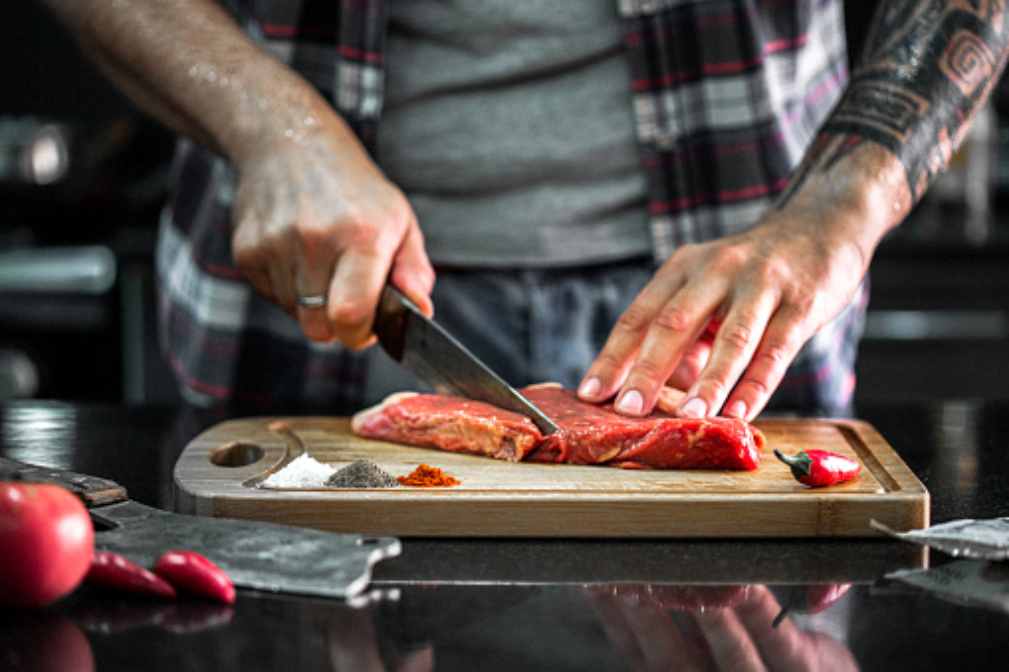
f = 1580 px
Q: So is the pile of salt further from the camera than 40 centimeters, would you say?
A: yes
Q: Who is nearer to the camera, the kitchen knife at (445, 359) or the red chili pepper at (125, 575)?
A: the red chili pepper
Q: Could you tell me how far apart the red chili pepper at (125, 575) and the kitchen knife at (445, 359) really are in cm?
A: 32.6 centimeters
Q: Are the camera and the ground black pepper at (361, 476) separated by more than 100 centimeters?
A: no
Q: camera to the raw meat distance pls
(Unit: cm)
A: 86.1 centimeters
